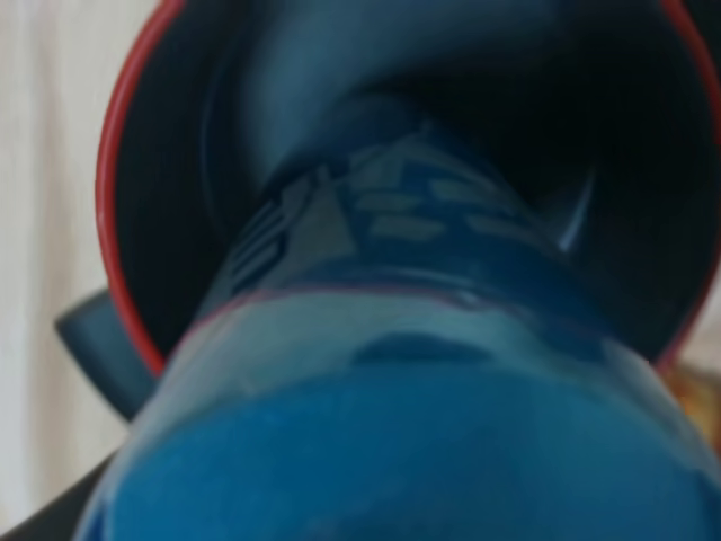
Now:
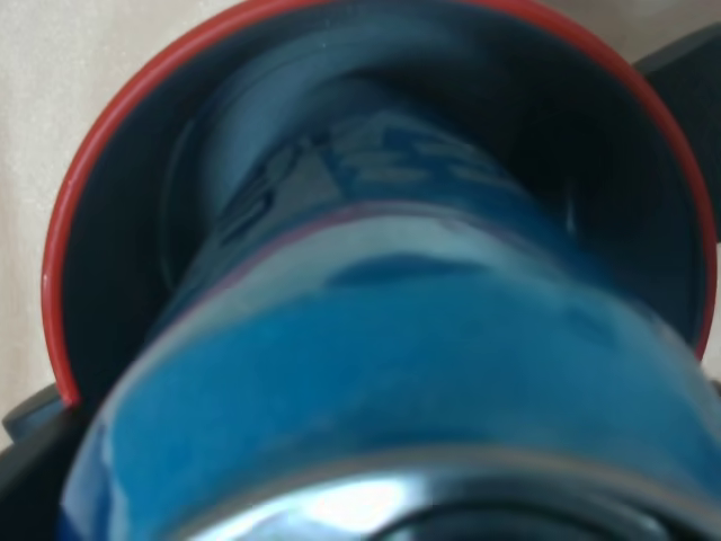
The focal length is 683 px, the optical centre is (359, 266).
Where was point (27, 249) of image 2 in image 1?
[73, 167]
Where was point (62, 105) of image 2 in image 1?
[107, 28]
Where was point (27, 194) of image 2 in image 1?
[74, 114]
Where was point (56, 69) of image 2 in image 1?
out of view
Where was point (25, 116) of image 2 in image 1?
[73, 39]
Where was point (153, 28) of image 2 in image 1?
out of view
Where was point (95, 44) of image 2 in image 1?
out of view
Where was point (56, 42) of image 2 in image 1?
out of view
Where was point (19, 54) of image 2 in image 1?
out of view
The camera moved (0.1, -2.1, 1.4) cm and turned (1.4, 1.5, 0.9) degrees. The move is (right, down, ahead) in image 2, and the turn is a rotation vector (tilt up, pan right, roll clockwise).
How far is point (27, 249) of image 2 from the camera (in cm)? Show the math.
Same point in image 1: (73, 167)
Lens distortion: small
With the camera's turn undone = (73, 167) rotated by (-1.4, -1.5, -0.9) degrees = (51, 188)
Shift in y = 188 − 249 = -61 px
Pixels from centre = 188 − 266 = -78 px
Depth = (focal length × move down − pixels from centre × move ahead) / shift = (683 × (-2.1) − (-78) × 1.4) / (-61) = (-1434.3 − (-109.2)) / (-61) = -1325.1 / (-61) = 21.7 cm
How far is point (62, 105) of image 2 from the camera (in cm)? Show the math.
Same point in image 1: (107, 28)
Lens distortion: small
With the camera's turn undone = (107, 28) rotated by (-1.4, -1.5, -0.9) degrees = (85, 48)
Shift in y = 48 − 105 = -57 px
Pixels from centre = 48 − 266 = -218 px
Depth = (focal length × move down − pixels from centre × move ahead) / shift = (683 × (-2.1) − (-218) × 1.4) / (-57) = (-1434.3 − (-305.2)) / (-57) = -1129.1 / (-57) = 19.8 cm
